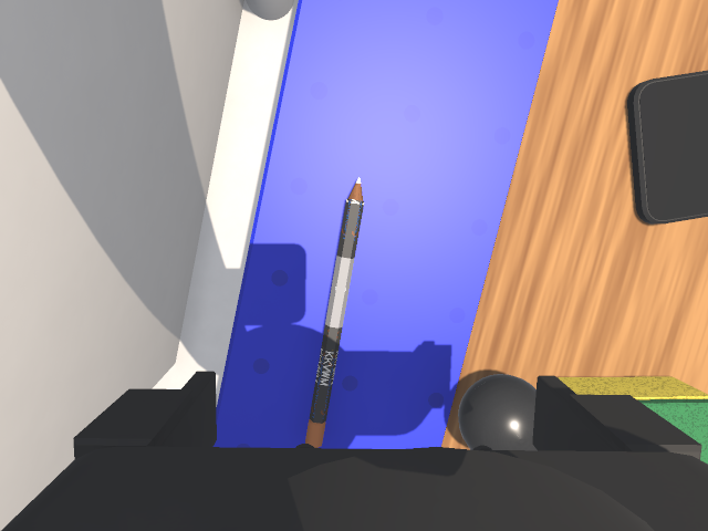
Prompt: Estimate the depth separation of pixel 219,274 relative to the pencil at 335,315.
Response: Depth difference is 0.72 m.

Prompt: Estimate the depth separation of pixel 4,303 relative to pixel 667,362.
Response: Depth difference is 0.11 m.

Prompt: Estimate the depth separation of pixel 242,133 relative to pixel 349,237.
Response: Depth difference is 0.70 m.

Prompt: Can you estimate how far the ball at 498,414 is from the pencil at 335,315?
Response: Approximately 0.09 m.

